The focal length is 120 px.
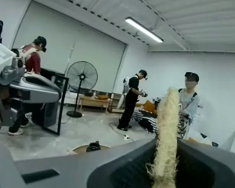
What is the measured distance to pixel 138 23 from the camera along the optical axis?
243.8cm

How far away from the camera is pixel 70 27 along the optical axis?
3731mm

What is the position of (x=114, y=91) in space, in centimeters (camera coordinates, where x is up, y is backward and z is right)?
(10.4, -473.0, -10.8)

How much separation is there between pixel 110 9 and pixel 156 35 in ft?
4.833

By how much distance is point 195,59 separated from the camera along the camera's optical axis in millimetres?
2913

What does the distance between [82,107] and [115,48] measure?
243.3cm

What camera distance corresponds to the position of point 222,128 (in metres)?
2.048

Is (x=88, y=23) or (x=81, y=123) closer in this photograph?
(x=81, y=123)

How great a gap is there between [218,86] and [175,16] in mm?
2079

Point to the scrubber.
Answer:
[167,134]

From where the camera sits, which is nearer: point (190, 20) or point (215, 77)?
point (190, 20)

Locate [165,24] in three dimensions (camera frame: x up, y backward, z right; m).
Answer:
(1.718, -2.442, 1.060)

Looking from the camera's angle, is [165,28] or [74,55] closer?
[165,28]

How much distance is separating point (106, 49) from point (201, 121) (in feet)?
13.011

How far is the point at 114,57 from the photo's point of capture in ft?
14.892

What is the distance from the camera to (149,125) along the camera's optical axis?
3.401 m

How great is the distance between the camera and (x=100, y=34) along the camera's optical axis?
413.3cm

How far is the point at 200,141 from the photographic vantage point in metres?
2.145
